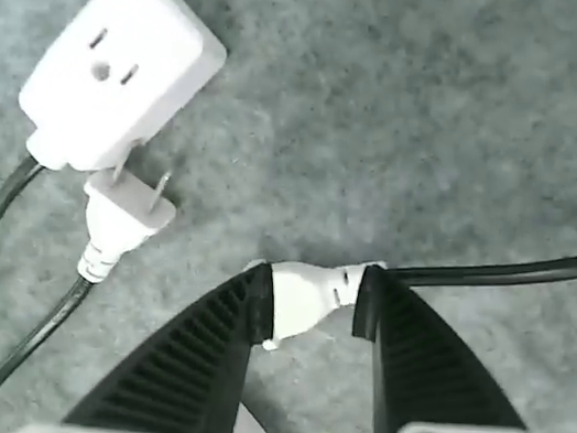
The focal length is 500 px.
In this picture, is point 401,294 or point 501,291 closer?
point 401,294

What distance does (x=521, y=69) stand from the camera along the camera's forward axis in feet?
0.409

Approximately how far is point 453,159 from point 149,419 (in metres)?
0.099

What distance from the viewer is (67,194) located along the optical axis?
0.619 feet

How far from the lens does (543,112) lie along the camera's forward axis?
0.126 m

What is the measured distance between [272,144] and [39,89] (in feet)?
0.239

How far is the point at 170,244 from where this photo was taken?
17.9 centimetres

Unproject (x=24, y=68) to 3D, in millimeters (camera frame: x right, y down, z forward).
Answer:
(-94, -53, 180)

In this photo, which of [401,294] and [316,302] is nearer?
[401,294]

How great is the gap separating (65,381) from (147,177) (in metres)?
0.103

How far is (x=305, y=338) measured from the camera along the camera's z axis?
6.55 inches

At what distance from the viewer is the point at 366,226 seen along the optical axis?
0.151 m

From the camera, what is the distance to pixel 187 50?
134mm

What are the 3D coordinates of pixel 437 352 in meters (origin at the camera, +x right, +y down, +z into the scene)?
(0.029, 0.026, 0.097)

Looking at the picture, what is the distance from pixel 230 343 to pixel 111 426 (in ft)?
0.089

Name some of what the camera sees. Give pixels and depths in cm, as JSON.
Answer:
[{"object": "outlet socket", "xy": [119, 60], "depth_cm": 14.1}, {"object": "plug", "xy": [307, 299], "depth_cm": 15.3}]

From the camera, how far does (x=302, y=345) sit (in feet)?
0.549
